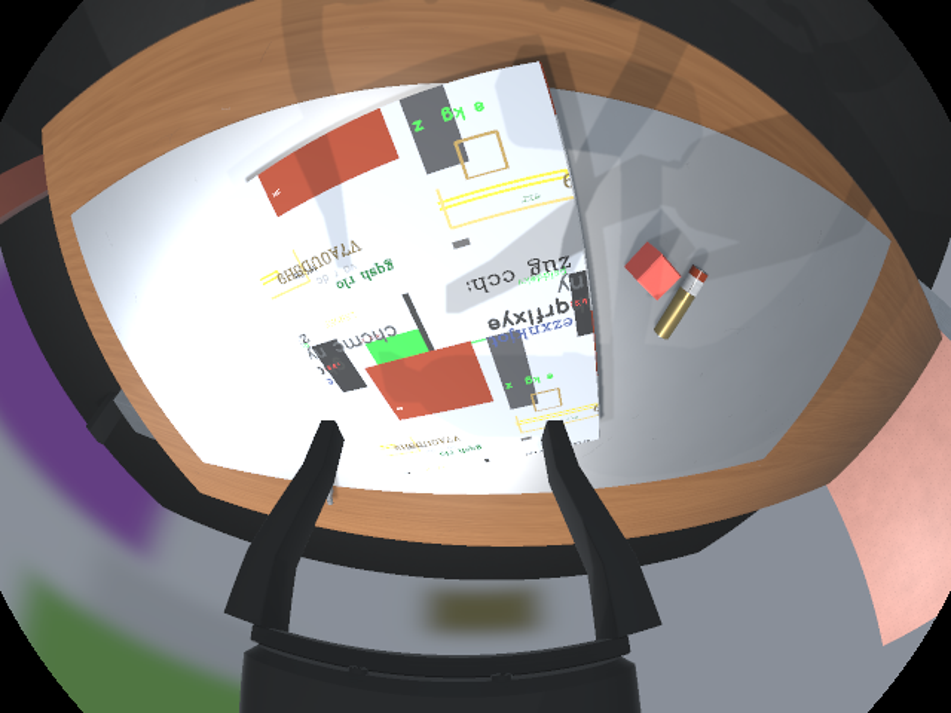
Estimate the straight-line distance from the gripper tips to the book.
Options: 0.032 m | 0.143 m | 0.015 m | 0.067 m

0.067 m

What lateral offset do the fingertips have to make up to be aligned with the block?
Options: left: 0.095 m | right: 0.095 m

right: 0.095 m

Suppose you drive the end effector forward by 0.02 m. Would you still come up short of the block?
Options: Yes | No

Yes

How far ahead of the fingertips, in the direction they point, is the battery?
Options: 0.013 m | 0.054 m | 0.026 m

0.054 m

Give me the fingertip distance to the point at x=489, y=336.
Options: 0.013 m | 0.027 m | 0.007 m | 0.056 m

0.056 m

depth of the point at x=449, y=532
Options: 0.209 m | 0.590 m | 0.351 m

0.351 m

how much further forward from the jaw tips to the point at x=549, y=232
Options: 0.032 m | 0.053 m

0.053 m

Does the battery lie on the left-hand or right-hand side of the gripper?
Options: right | left

right

